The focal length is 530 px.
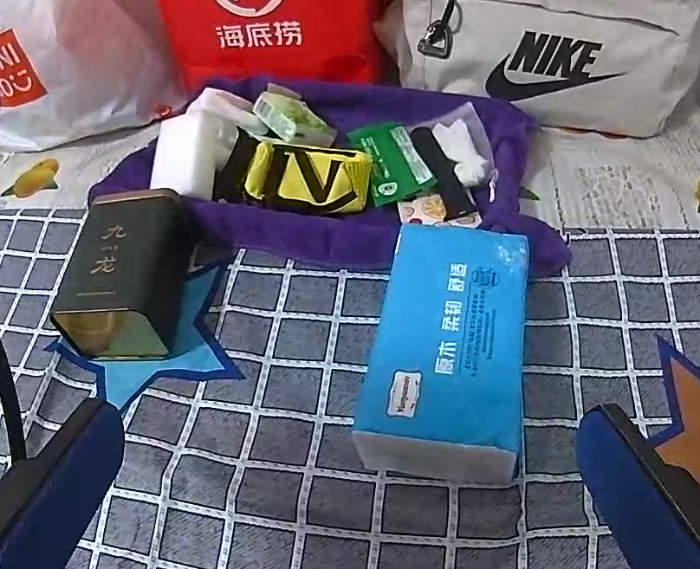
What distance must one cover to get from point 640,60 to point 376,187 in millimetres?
303

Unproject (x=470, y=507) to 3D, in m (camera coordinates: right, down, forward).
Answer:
(0.069, 0.129, 0.284)

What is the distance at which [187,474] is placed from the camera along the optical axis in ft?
1.01

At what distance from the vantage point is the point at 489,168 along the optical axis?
43.9cm

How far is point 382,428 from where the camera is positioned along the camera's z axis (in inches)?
10.57

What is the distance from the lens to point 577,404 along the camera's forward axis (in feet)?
1.05

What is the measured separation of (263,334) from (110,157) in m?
0.32

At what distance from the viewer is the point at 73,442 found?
0.288 ft

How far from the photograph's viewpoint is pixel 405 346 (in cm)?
29.6

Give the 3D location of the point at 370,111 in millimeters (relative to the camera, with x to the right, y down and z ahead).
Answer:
(21, -176, 525)

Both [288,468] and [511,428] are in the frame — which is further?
[288,468]

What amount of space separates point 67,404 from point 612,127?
0.56 meters

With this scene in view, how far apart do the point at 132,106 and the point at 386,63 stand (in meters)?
0.29

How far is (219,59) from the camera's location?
1.757 ft

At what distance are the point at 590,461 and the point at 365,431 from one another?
18.0 centimetres

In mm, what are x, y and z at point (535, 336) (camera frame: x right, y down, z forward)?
(128, 37, 352)

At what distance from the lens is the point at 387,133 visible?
499 millimetres

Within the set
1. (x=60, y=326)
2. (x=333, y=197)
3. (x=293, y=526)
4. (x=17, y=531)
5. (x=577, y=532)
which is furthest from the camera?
(x=333, y=197)

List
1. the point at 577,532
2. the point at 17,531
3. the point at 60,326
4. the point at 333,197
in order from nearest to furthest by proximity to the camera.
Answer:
the point at 17,531 → the point at 577,532 → the point at 60,326 → the point at 333,197

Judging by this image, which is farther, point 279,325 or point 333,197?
point 333,197

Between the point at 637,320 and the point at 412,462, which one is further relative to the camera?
the point at 637,320

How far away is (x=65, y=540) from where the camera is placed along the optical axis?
7.9 centimetres

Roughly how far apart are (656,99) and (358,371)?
1.360 ft
